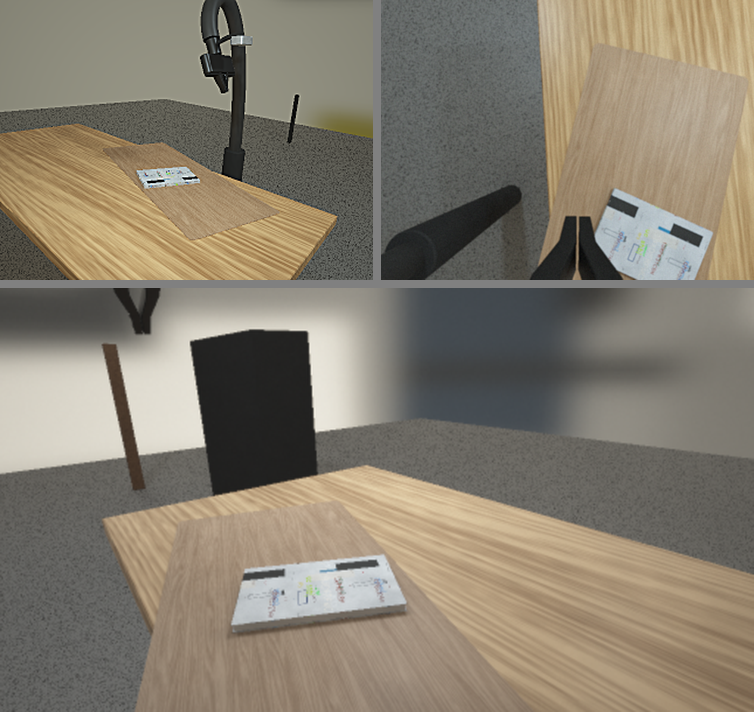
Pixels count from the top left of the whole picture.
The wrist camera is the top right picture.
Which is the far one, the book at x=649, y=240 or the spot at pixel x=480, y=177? the spot at pixel x=480, y=177
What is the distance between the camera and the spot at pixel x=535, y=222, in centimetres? 101.0 centimetres
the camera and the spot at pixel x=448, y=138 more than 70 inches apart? no
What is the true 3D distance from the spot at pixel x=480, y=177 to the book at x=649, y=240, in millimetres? 818 millimetres
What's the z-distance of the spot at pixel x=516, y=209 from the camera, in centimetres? 101.7 centimetres
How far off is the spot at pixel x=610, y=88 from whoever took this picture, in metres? 0.427 metres
